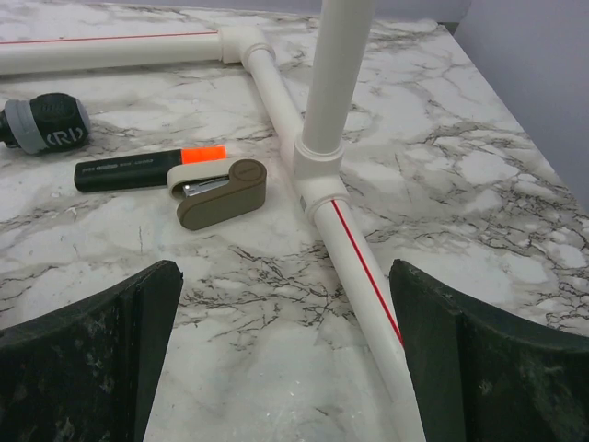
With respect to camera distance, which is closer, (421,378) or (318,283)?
(421,378)

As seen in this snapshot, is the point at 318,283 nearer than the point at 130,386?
No

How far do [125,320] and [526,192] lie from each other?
1.067 ft

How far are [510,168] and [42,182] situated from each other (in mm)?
381

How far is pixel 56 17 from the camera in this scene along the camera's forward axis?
1.268ft

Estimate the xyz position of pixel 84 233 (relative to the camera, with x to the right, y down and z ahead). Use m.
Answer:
(-0.139, 0.006, 0.233)

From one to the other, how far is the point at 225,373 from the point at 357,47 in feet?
0.597

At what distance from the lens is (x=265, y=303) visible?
220mm

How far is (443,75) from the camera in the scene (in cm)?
40.7

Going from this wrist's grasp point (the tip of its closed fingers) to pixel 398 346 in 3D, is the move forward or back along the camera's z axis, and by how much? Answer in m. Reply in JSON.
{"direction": "forward", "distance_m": 0.036}

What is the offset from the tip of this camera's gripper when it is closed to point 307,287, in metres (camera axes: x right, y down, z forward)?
(0.012, 0.021, 0.080)

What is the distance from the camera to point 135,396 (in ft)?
0.359

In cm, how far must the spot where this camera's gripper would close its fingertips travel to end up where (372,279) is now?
7.5

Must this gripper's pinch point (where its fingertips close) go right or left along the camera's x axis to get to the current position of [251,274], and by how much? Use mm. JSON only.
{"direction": "left", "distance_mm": 23}

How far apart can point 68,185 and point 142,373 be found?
0.195 meters

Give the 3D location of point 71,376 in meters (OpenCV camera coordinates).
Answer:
(-0.050, 0.034, 0.079)

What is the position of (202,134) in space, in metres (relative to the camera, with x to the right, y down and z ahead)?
(-0.079, -0.074, 0.301)

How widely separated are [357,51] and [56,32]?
0.354 metres

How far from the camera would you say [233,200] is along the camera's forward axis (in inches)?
9.56

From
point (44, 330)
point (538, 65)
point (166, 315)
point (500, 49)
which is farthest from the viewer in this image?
point (500, 49)

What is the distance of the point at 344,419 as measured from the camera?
7.35 inches

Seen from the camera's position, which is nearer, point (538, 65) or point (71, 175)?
point (71, 175)

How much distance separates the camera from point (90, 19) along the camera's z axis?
39.1cm

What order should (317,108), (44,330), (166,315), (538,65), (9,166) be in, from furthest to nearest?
(538,65) > (9,166) > (317,108) > (166,315) > (44,330)

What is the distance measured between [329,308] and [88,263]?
0.151 metres

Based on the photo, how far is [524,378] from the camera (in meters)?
0.061

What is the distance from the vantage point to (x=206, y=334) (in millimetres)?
204
